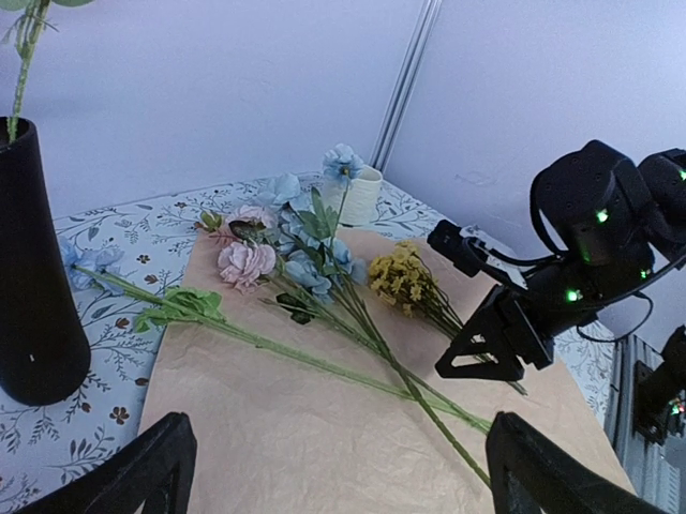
After rotating the image a quarter turn to the left, would the black vase sit above or below the pale blue bloom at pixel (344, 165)? Below
When passing the pale blue bloom over to the black vase, does the object travel rightward in the photo? No
